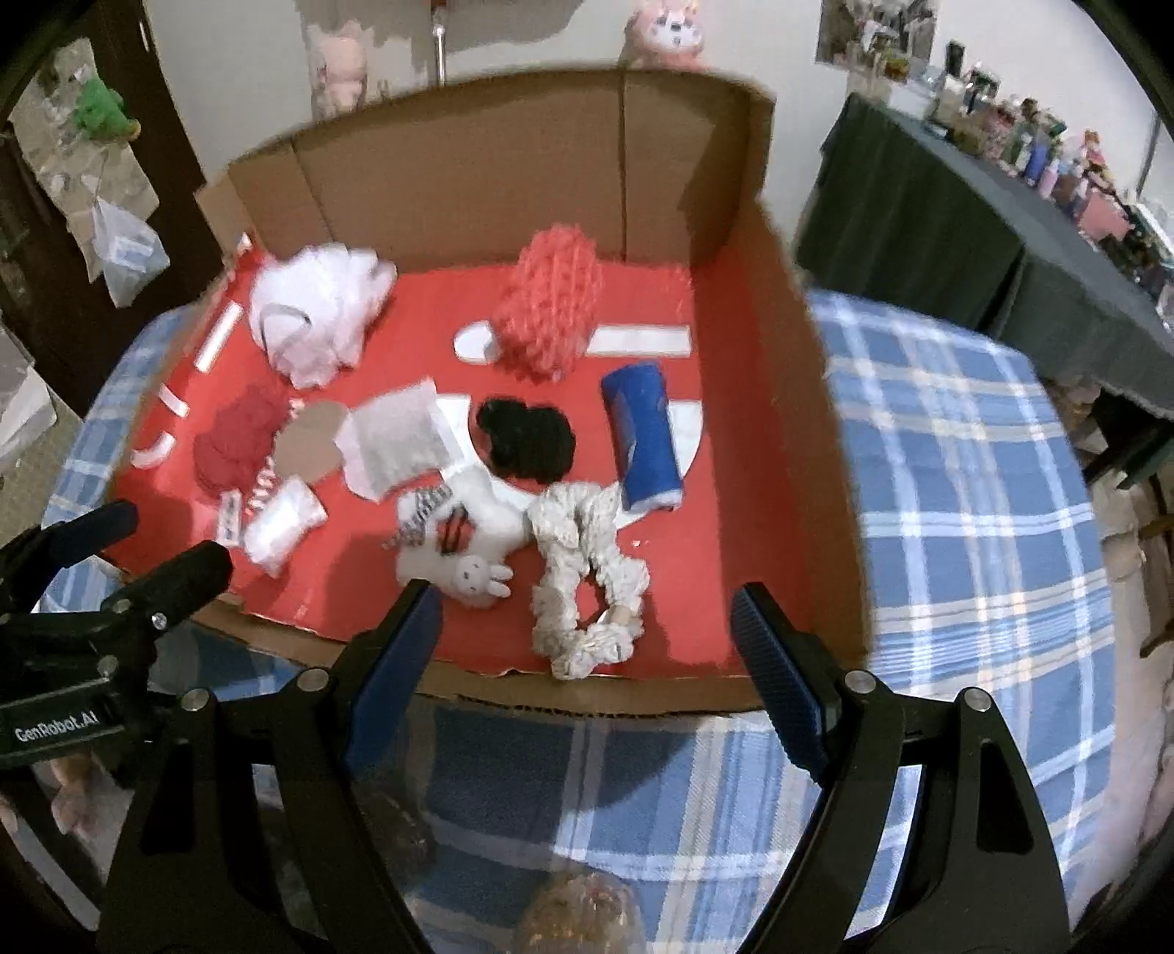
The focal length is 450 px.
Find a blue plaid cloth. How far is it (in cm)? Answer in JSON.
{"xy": [943, 448], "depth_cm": 20.4}
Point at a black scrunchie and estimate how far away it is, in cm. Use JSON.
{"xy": [532, 442], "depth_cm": 18.6}
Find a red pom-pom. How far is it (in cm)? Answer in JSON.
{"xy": [544, 323], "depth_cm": 20.9}
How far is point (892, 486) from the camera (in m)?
0.20
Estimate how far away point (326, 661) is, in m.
0.14
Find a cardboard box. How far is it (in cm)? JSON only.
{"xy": [654, 160], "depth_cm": 21.4}
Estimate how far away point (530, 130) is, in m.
0.20
